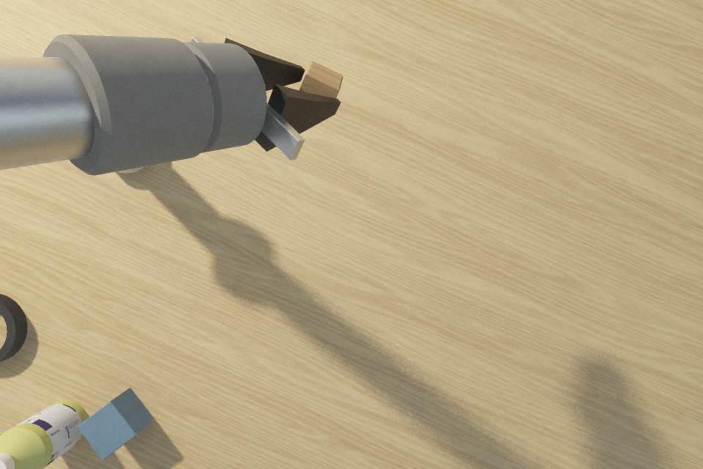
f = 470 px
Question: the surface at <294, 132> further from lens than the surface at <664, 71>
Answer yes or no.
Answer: no

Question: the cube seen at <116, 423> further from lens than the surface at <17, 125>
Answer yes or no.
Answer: yes

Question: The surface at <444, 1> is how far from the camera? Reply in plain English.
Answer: The surface at <444, 1> sits about 670 millimetres away.

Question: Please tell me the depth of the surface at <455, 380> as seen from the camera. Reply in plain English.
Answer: That's 672 millimetres.

